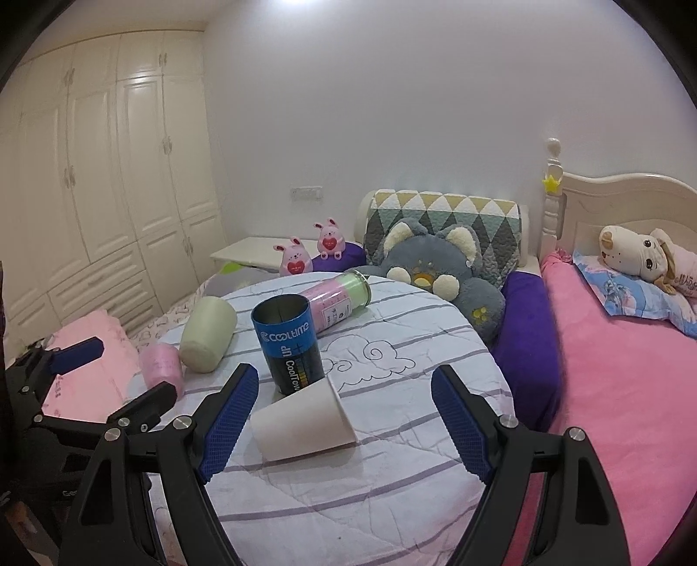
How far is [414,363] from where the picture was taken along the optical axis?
0.326 meters

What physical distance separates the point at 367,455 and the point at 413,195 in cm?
107.8

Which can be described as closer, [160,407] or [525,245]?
[160,407]

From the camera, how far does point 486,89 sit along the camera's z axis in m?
0.714

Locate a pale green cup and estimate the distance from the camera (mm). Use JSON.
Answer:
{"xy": [207, 333], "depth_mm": 337}

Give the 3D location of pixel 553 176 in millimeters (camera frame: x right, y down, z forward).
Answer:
(810, -467, 719)

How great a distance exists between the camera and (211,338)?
33.7 centimetres

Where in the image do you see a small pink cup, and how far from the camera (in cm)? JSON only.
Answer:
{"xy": [161, 368], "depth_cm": 27.6}

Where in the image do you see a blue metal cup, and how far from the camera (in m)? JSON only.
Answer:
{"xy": [290, 344], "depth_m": 0.263}

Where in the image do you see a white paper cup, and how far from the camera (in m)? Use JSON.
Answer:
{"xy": [305, 420], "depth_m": 0.205}

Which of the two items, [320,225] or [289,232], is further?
[289,232]

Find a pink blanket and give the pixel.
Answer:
[632,392]

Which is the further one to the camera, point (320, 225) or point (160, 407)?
point (320, 225)

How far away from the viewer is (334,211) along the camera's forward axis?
142.9 centimetres

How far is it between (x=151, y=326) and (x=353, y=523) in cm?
155.3

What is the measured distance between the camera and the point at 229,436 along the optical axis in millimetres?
81

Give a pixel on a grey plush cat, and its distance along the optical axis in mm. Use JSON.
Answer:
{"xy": [440, 270], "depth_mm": 874}

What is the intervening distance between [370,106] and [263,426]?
1306 mm

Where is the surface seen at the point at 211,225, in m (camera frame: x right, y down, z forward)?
(-1.054, -0.575, 1.900)

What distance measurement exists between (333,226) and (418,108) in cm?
65.9

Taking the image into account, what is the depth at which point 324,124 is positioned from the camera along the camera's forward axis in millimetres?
1181

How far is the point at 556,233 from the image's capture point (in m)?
0.839

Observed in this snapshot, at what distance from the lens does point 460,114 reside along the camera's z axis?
0.841 m
